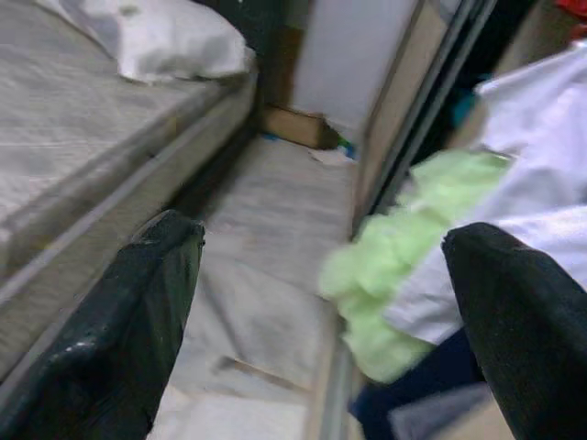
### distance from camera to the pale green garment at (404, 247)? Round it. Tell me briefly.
Depth: 0.62 m.

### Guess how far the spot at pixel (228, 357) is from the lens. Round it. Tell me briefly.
Approximately 0.88 m.

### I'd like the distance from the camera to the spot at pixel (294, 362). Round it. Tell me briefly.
Somewhere near 0.91 m.

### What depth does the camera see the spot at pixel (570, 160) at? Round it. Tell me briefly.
Somewhere near 0.47 m.

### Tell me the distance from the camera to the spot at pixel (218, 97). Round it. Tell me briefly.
It's 1.05 m away.

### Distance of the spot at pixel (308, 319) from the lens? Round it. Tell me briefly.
The depth is 1.01 m.

